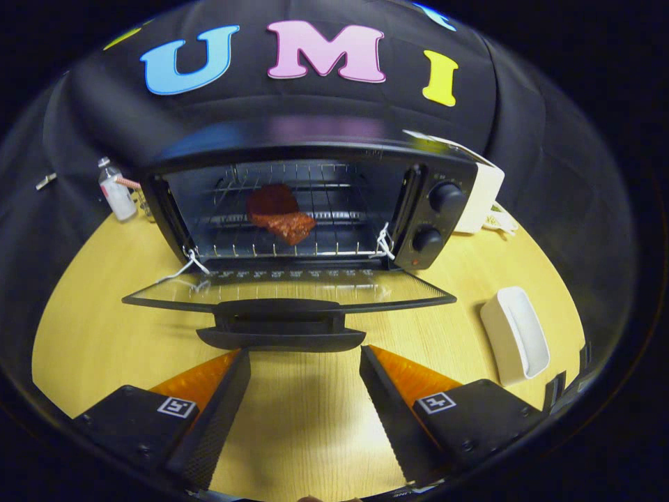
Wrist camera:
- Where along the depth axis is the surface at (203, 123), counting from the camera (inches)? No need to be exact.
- Around 19 in.
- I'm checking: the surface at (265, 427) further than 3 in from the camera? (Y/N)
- Y.
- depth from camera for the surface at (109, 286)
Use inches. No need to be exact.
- Around 10 in.
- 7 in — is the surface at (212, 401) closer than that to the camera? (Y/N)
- Y.
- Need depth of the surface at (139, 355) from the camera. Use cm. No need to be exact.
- Around 18 cm.
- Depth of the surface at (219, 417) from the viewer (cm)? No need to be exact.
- Around 6 cm.
